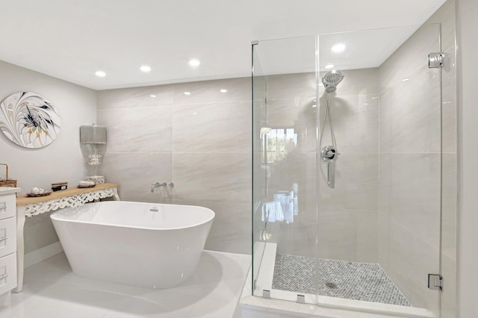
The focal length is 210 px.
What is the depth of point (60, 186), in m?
2.61
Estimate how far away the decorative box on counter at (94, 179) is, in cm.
304.1
